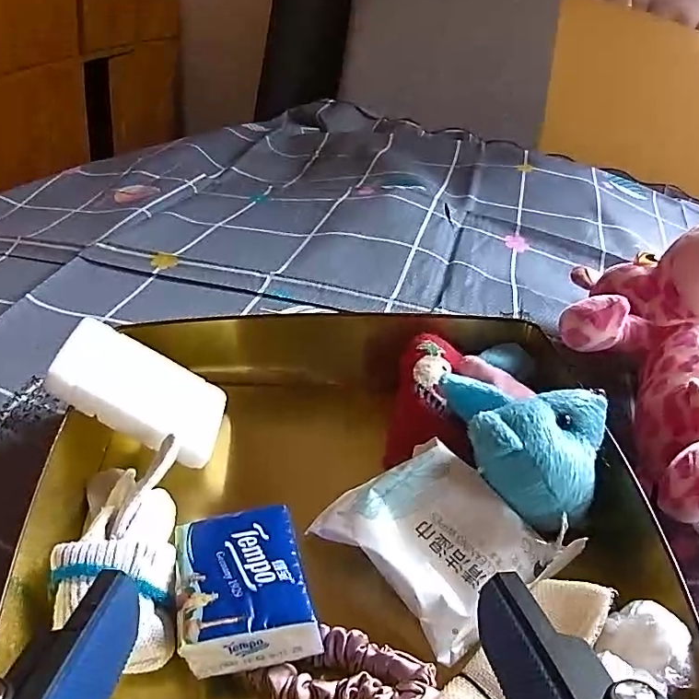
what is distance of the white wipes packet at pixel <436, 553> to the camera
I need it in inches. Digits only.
9.4

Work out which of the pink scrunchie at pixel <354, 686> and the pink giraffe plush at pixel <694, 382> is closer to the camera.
pink scrunchie

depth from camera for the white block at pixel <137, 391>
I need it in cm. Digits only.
28.4

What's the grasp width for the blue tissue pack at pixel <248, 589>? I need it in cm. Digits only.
4.9

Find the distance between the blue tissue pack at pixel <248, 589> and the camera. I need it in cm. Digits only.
20.9

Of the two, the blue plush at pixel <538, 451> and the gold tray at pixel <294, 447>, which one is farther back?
gold tray

